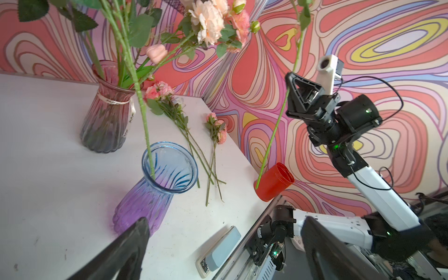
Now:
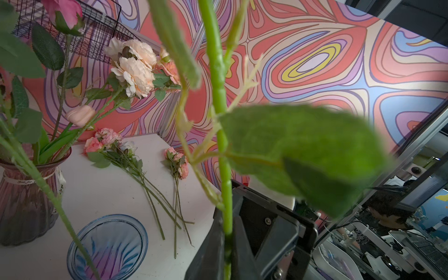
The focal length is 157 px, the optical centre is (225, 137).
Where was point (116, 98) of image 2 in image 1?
[184, 45]
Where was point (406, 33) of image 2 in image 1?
out of view
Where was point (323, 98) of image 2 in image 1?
[403, 88]
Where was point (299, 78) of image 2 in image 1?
[375, 59]
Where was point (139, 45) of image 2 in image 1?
out of view
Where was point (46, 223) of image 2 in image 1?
[117, 142]
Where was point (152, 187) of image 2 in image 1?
[194, 142]
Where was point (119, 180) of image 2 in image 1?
[168, 128]
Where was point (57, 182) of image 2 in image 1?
[129, 110]
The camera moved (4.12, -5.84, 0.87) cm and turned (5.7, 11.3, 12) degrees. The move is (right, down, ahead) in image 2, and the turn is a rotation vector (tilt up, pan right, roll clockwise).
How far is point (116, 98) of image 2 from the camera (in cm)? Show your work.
Same point in image 1: (184, 45)
Lens distortion: small, but non-square pixels can throw off triangulation
Depth by eye ≈ 37.4 cm
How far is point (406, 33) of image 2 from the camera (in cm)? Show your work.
Same point in image 1: out of view, so can't triangulate
Depth by eye ≈ 55.1 cm
